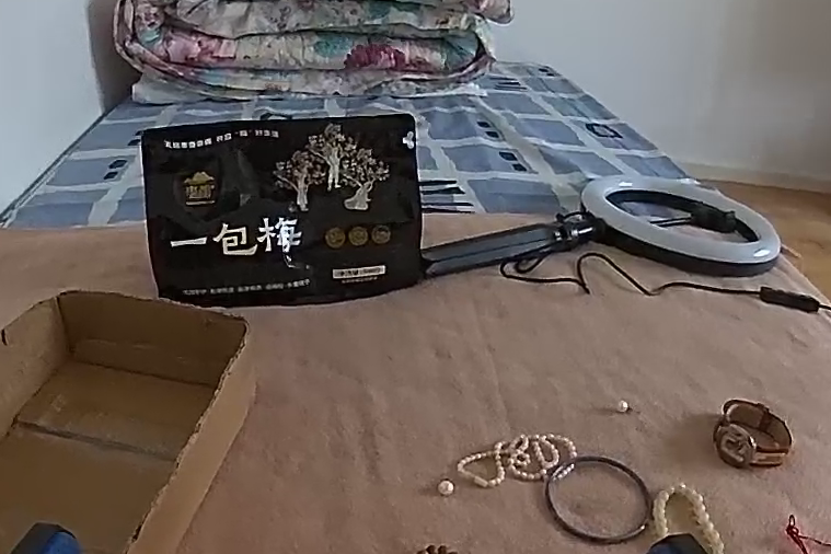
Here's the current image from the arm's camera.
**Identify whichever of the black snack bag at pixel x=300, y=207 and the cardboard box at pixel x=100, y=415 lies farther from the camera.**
The black snack bag is more distant.

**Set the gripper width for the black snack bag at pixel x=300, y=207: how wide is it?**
That'd be about 159 mm.

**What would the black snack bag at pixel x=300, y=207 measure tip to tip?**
Probably 236 mm.

